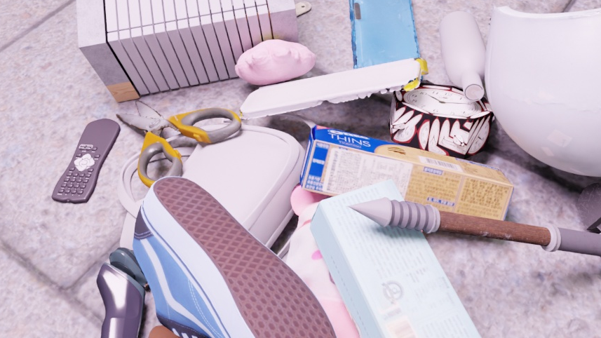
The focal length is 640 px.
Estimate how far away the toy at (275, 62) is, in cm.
77.6
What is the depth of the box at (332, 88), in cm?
74.6
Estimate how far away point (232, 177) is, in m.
0.667
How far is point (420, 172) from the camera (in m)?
0.623
